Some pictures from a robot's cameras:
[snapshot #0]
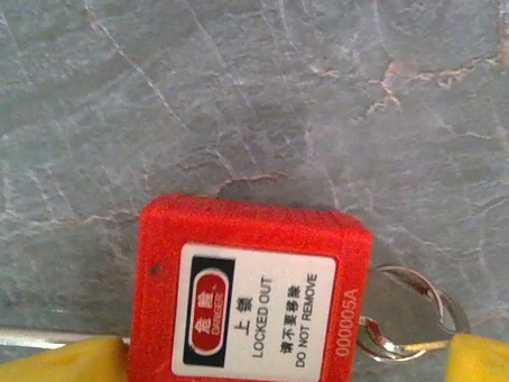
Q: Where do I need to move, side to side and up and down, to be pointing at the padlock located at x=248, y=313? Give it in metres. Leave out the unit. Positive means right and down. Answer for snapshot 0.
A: [-0.008, -0.014]
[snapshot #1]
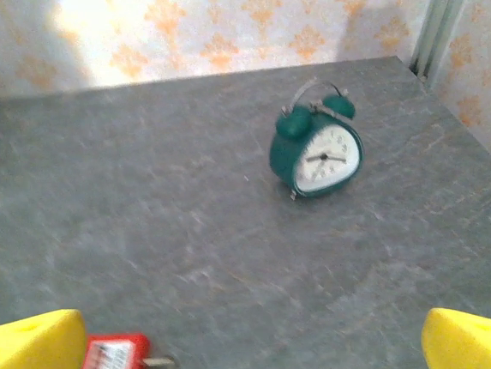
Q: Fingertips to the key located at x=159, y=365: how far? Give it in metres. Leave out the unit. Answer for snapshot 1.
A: 0.200
